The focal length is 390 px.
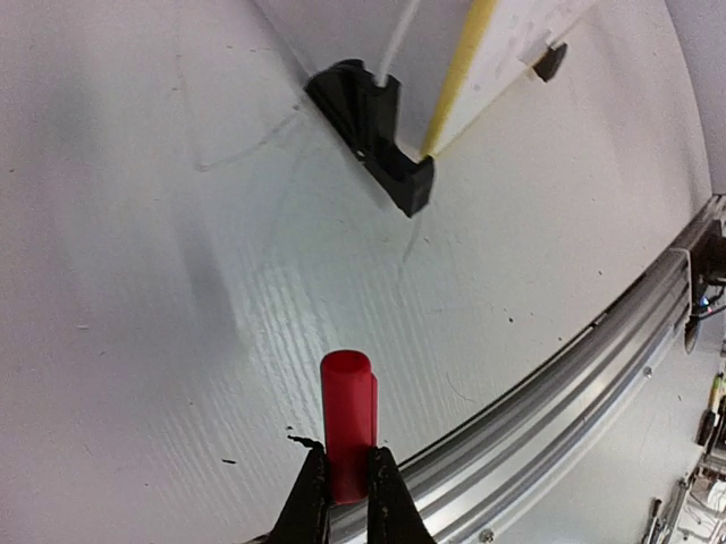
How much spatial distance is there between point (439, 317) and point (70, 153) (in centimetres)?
19.2

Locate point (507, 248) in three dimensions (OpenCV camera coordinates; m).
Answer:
(0.093, -0.010, 0.221)

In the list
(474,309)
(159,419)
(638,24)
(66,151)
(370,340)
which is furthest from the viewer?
(638,24)

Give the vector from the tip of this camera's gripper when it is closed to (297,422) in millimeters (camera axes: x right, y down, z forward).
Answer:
(-26, 22, 76)

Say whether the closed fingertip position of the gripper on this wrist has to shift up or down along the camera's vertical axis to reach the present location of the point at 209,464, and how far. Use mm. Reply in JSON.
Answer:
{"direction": "down", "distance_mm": 39}

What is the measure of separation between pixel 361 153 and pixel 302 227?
4.1 cm

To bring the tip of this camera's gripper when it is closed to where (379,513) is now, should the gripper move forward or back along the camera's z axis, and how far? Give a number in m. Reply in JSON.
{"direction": "back", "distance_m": 0.029}

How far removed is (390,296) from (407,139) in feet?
0.244

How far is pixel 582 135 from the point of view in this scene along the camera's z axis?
25.7 centimetres

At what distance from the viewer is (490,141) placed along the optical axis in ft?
0.695

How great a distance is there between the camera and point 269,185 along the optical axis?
0.521 feet

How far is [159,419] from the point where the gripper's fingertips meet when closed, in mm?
98

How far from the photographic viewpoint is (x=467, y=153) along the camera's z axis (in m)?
0.204

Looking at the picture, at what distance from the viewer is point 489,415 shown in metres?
0.222

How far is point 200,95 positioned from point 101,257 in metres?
0.078

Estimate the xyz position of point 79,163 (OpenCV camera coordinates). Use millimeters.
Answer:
(-109, -40, 124)

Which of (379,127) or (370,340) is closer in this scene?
(379,127)

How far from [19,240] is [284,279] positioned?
0.116 meters

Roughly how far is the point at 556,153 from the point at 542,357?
14.5 cm

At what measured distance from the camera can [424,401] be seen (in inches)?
7.86

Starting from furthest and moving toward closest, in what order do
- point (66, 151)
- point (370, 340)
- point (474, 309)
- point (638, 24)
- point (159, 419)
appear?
point (638, 24) → point (474, 309) → point (370, 340) → point (159, 419) → point (66, 151)

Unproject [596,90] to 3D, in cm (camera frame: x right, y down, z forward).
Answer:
(21.4, -15.4, 27.0)

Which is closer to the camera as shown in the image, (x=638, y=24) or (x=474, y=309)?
(x=474, y=309)

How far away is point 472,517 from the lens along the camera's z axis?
21.1cm

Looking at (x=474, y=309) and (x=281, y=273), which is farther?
(x=474, y=309)

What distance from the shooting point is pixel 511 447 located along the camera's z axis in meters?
0.222

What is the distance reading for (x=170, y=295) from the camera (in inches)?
5.65
